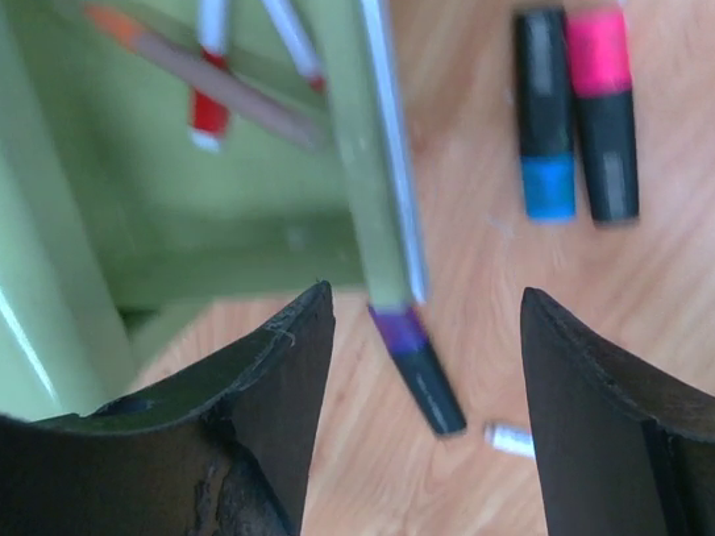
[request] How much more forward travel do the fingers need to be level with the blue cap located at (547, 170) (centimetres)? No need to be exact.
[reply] 12 cm
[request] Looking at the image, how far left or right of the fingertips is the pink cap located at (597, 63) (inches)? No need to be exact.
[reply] right 3 in
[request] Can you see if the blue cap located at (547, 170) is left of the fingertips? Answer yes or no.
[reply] no
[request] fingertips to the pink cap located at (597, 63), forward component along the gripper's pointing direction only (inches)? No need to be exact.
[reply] 6 in
